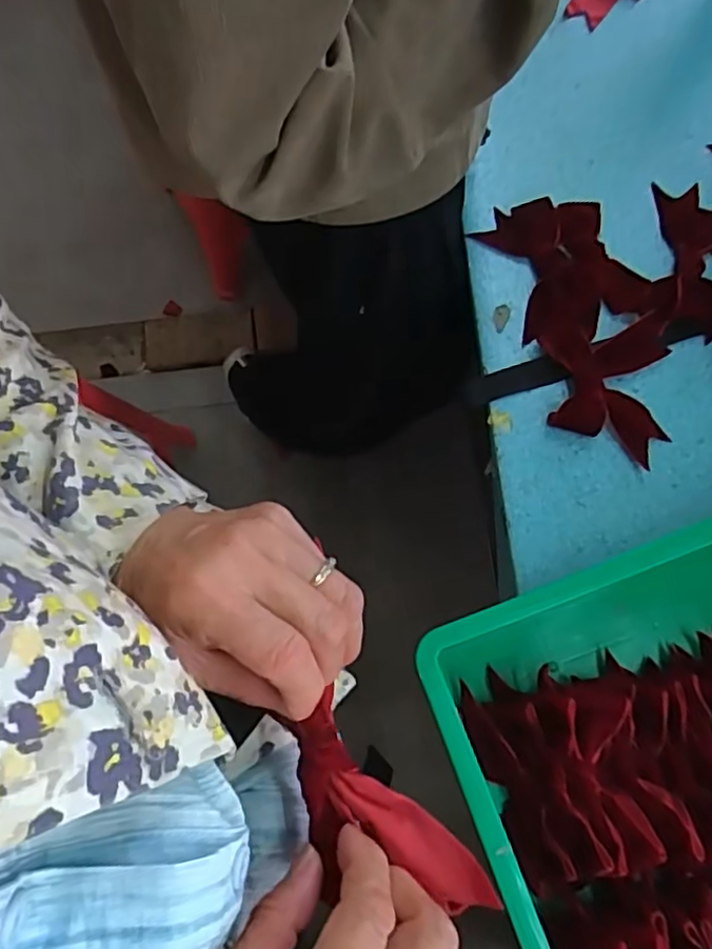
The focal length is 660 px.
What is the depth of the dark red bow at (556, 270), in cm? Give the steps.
Edge pixels: (523, 204), (591, 340)
True span ≈ 13.8 cm
Apparent span = √((591 − 523)² + (340 − 204)²) = 152 px
Distance = focal length × true span ÷ apparent span = 660 × 13.8 ÷ 152 = 59.9 cm
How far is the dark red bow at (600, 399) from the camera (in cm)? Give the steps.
Edge pixels: (647, 316), (647, 469)
True span ≈ 13.0 cm
Apparent span = 469 − 316 = 153 px
Distance = focal length × true span ÷ apparent span = 660 × 13.0 ÷ 153 = 56.1 cm
